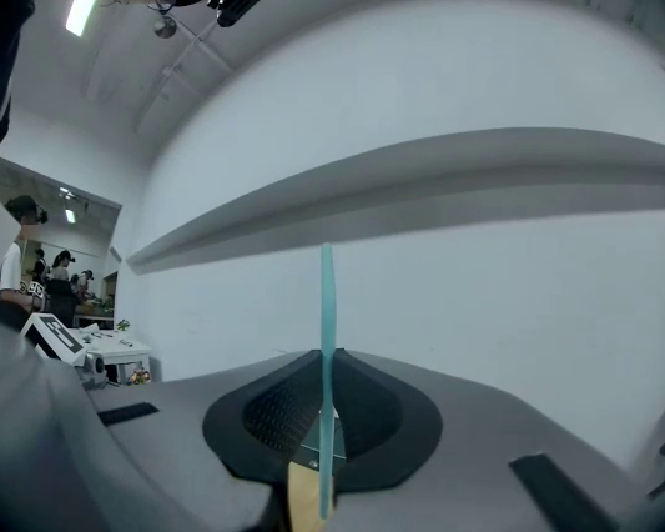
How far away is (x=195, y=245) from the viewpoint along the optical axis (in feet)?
3.052

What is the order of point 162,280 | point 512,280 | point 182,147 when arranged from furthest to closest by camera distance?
point 162,280 → point 182,147 → point 512,280

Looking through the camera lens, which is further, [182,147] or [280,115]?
[182,147]

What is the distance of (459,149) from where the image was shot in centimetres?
33.4

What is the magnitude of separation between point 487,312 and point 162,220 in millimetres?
1479

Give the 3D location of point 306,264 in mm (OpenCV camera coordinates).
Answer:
(-82, -5, 590)

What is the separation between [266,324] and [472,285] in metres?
0.625

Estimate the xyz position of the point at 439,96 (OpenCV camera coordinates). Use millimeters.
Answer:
(255, -399, 312)

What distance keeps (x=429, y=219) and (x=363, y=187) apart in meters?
0.209

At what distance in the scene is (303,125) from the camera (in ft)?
1.564

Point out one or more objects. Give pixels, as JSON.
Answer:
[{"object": "straw", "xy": [325, 310]}]

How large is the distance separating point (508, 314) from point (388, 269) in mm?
313

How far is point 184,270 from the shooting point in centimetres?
95.7

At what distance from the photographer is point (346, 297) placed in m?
0.516

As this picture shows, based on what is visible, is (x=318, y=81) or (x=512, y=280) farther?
(x=318, y=81)

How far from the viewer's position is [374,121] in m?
0.376

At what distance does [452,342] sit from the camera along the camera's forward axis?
0.382 metres

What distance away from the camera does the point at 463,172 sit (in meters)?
0.413
